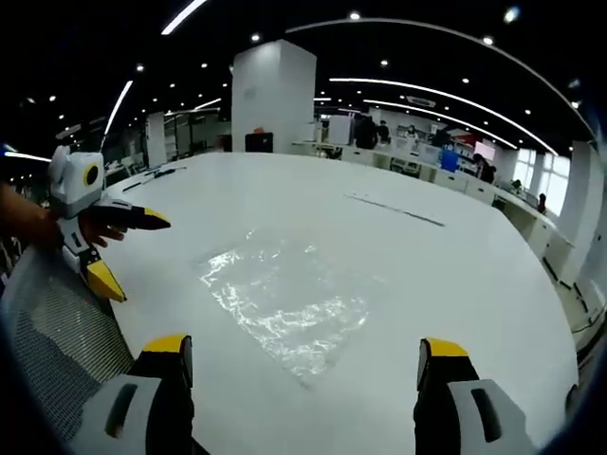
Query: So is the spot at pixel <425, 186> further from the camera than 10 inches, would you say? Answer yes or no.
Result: yes
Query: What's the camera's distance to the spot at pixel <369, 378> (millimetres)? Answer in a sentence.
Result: From the viewpoint of this photo, the spot at pixel <369, 378> is 148 millimetres away.
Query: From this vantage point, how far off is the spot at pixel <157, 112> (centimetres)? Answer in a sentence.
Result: Seen from the camera, the spot at pixel <157, 112> lies at a depth of 376.7 centimetres.
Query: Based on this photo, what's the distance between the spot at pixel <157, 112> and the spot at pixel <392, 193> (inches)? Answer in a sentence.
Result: Measured in 3D, the distance from the spot at pixel <157, 112> to the spot at pixel <392, 193> is 263.3 inches.
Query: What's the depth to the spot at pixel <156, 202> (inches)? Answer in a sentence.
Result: From the lens, the spot at pixel <156, 202> is about 20.6 inches away.
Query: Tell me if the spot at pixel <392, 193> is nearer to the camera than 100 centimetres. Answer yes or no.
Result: yes
